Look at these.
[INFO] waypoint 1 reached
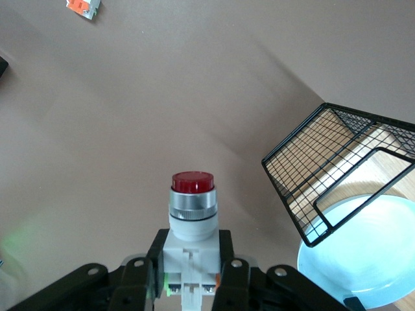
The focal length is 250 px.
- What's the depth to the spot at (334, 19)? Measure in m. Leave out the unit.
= 0.403
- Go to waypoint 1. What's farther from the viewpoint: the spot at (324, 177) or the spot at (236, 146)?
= spot at (236, 146)
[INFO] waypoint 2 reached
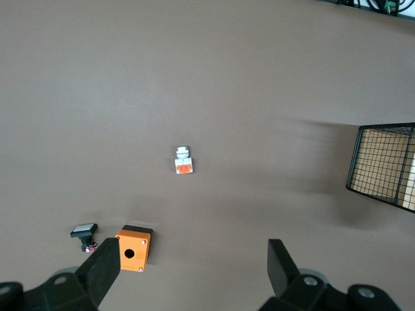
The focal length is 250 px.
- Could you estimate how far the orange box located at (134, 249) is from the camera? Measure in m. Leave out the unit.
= 0.553
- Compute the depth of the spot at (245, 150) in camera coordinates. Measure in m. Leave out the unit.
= 0.602
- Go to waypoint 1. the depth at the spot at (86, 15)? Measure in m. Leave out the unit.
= 0.393
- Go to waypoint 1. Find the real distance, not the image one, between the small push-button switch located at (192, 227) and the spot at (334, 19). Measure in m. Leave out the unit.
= 0.430
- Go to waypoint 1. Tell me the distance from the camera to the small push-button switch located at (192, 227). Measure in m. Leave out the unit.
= 0.137
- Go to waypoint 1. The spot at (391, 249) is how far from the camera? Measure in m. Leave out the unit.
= 0.352
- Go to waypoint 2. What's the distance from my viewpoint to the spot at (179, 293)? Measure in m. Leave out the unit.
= 0.631
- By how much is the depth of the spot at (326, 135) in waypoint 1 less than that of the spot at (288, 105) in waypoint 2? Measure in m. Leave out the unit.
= 0.218
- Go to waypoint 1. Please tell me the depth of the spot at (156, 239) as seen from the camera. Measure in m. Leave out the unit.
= 0.147
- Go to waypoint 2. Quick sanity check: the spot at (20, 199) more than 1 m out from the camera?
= No
